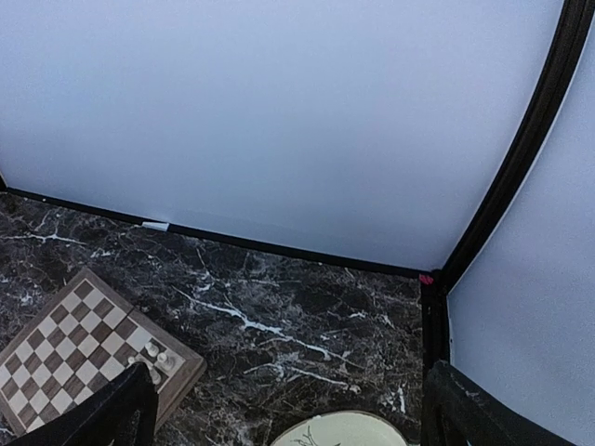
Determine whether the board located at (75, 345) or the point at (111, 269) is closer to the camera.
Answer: The board located at (75, 345), by the look of it.
